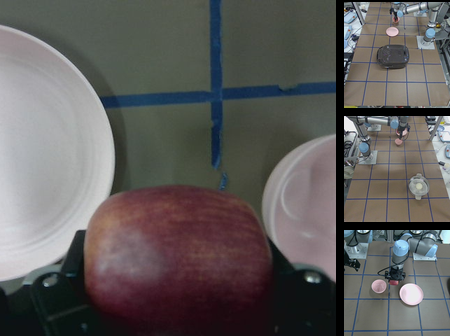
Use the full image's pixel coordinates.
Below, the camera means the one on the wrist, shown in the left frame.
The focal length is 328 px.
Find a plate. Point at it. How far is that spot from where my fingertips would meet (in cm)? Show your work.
Where the fingertips would meet: pixel (168, 246), depth ≈ 15.9 cm
Plate: pixel (2, 147), depth ≈ 26.7 cm
Ahead = object depth - fingertip depth = 26.7 - 15.9 = 10.8 cm
Right of the fingertips ≈ -12.8 cm
Down from the fingertips ≈ -5.5 cm
Distance = √(ahead² + right² + down²) = √(10.8² + (-12.8)² + (-5.5)²) = 17.6 cm
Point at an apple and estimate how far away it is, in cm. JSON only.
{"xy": [179, 255], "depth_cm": 11.3}
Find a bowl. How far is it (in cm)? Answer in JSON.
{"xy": [321, 207], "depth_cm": 30.2}
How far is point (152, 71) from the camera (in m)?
0.269
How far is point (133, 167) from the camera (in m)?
0.282
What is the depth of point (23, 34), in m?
0.232
